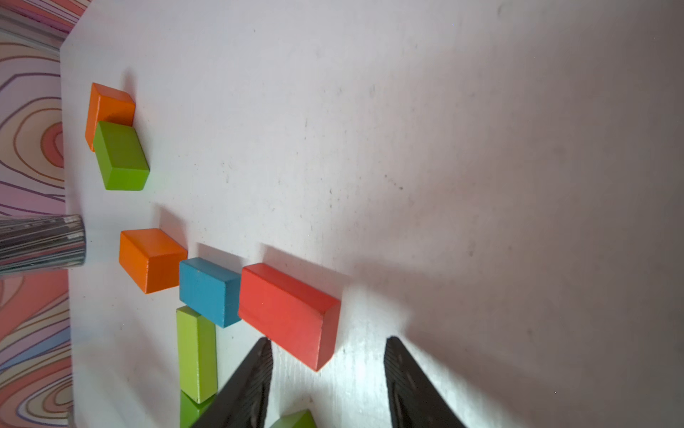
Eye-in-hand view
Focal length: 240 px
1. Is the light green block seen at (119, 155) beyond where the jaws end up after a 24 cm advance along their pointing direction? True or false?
False.
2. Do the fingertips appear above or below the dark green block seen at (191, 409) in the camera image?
Above.
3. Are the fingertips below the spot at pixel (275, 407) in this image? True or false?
False.
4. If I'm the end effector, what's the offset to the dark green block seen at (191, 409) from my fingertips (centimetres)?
Left: 10.7 cm, down: 11.9 cm and forward: 3.8 cm.
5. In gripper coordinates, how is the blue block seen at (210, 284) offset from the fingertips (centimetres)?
Left: 8.1 cm, down: 2.3 cm and forward: 6.0 cm.
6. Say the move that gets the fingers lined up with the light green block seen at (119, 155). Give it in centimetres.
Left: 20.4 cm and up: 3.2 cm.
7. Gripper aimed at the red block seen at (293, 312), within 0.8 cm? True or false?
False.
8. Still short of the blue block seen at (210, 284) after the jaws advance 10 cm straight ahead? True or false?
False.
